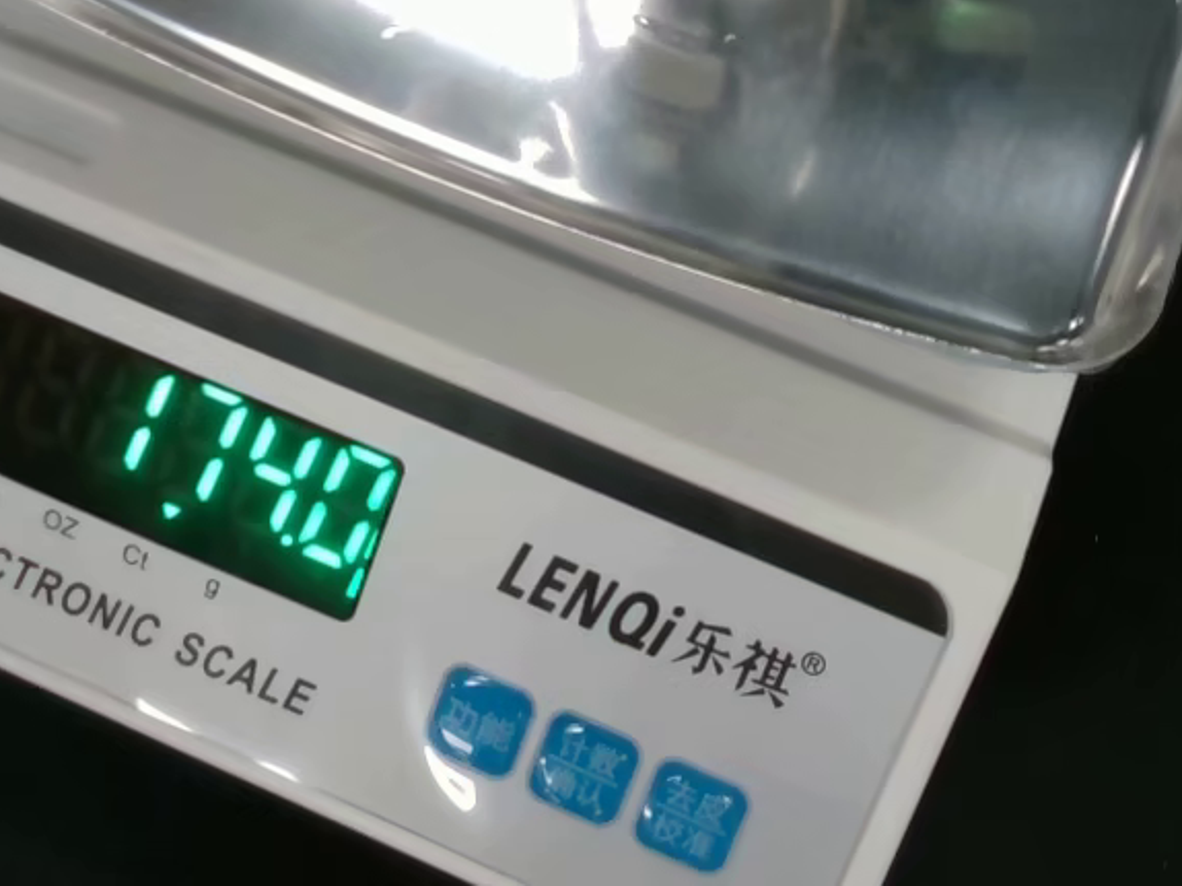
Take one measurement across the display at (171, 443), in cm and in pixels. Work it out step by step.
Real size ~ 2.5 cm
Endpoints: (134, 533), (199, 377)
Size in pixels = sqrt((199 - 134)**2 + (533 - 377)**2) = 169 px
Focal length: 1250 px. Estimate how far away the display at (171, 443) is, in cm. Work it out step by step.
Distance from the camera = focal length * real size / size in pixels = 1250 * 2.5 / 169 = 18.5 cm
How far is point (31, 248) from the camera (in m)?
0.18
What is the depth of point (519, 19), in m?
0.17
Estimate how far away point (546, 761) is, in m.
0.18
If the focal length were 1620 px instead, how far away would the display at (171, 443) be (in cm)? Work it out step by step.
Distance from the camera = focal length * real size / size in pixels = 1620 * 2.5 / 169 = 24.0 cm
